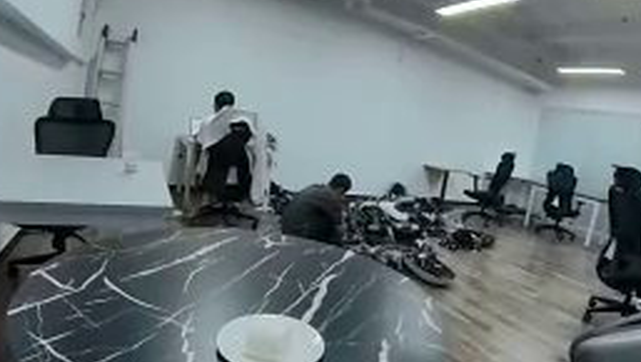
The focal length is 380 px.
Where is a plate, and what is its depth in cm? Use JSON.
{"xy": [240, 353], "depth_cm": 48.2}
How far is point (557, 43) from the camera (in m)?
6.413
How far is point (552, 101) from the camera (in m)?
6.651
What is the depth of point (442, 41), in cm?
572.0
